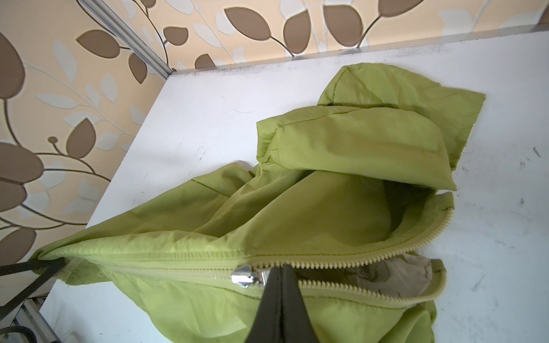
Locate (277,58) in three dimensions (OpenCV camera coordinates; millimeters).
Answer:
(-12, -275, 520)

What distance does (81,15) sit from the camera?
524mm

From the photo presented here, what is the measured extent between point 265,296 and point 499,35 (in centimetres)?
50.5

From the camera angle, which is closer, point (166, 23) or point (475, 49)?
point (475, 49)

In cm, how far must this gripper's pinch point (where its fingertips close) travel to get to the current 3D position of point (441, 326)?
24.4

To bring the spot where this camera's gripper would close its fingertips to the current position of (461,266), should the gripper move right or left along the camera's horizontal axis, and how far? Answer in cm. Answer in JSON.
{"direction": "right", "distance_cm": 21.3}

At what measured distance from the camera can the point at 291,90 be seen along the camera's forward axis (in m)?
0.436

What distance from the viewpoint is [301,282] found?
105 millimetres

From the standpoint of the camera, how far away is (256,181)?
12.03 inches

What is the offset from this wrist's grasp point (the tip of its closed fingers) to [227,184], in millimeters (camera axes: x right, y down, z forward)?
(-96, -22, 252)

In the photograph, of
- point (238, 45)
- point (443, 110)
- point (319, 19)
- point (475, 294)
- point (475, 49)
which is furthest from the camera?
point (238, 45)

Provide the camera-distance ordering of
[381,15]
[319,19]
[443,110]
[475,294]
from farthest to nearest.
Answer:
[319,19]
[381,15]
[443,110]
[475,294]

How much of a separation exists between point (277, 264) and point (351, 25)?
461 millimetres

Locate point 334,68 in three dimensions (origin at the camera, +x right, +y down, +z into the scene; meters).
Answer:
(0.114, -0.200, 0.416)

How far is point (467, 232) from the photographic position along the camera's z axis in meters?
0.235

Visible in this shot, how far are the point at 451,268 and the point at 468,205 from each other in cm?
7.8

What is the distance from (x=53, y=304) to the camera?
1.494 ft

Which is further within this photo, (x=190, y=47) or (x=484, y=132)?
(x=190, y=47)

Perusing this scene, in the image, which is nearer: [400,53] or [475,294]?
[475,294]

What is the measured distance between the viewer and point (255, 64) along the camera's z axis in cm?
54.1

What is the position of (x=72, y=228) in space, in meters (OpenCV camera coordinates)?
(-0.608, 0.166, 0.557)

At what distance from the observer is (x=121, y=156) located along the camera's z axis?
64.2cm

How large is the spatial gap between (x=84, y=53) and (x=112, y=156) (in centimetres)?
28.0

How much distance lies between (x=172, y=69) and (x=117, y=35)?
16.2cm

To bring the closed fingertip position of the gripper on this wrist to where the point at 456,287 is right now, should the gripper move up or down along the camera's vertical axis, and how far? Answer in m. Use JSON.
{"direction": "down", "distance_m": 0.079}

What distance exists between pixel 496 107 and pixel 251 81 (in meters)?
0.469

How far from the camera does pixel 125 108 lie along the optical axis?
63.7 cm
